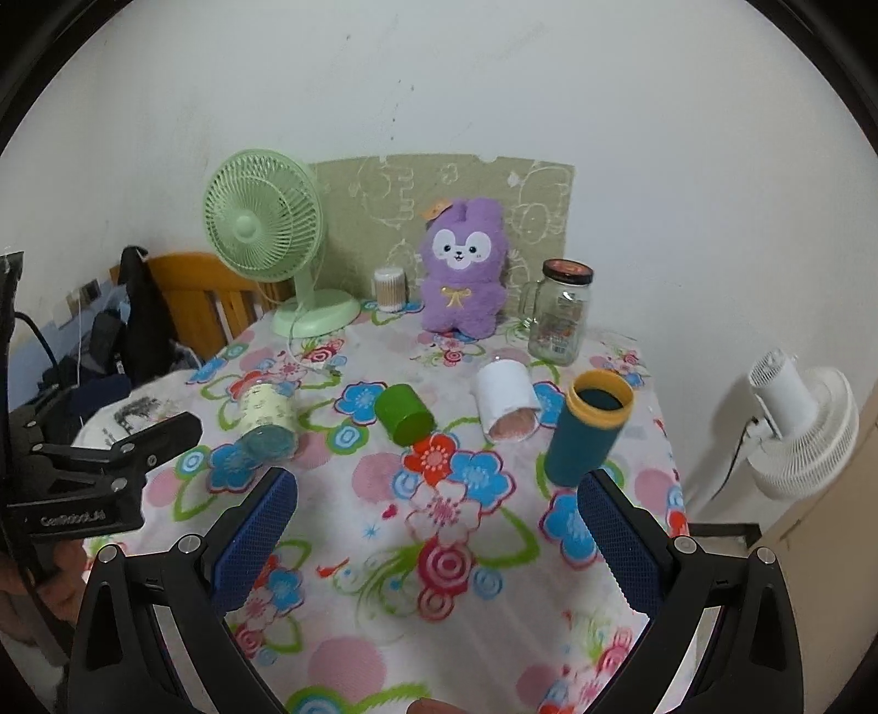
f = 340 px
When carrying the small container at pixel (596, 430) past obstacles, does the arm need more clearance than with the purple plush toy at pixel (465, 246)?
no
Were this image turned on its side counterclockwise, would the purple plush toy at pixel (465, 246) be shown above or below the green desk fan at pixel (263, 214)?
above
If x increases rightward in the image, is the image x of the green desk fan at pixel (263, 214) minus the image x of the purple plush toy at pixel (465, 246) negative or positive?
negative
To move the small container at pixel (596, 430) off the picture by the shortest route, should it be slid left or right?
right
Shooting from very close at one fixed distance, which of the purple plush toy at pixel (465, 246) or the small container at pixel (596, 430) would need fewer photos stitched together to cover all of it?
the small container
